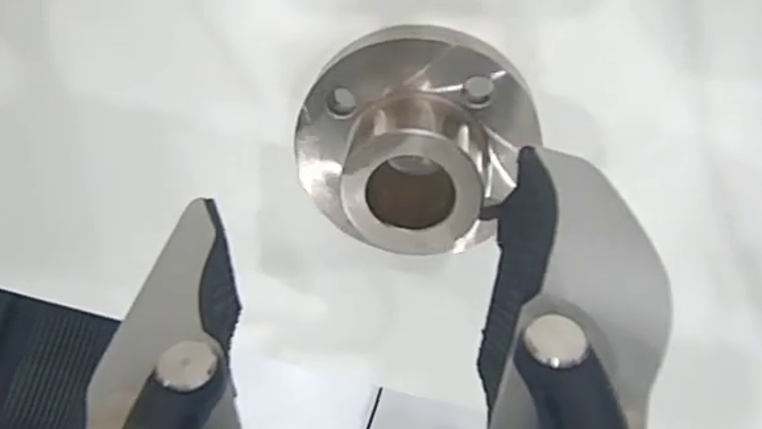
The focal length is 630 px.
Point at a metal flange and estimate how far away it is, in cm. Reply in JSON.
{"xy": [406, 115], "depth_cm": 12.7}
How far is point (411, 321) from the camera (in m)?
0.180
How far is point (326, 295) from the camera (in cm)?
17.9
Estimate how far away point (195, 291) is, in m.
0.103
